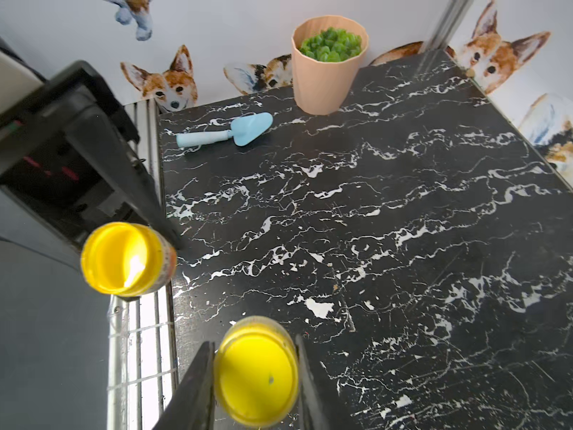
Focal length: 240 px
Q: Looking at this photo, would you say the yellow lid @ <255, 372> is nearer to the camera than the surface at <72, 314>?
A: yep
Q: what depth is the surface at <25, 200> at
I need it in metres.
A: 0.103 metres
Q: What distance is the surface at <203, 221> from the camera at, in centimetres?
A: 41.9 centimetres
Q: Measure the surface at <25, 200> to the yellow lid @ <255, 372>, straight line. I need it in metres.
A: 0.132 metres
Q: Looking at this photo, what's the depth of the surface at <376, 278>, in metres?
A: 0.390 metres
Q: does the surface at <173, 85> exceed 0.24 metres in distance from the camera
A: yep
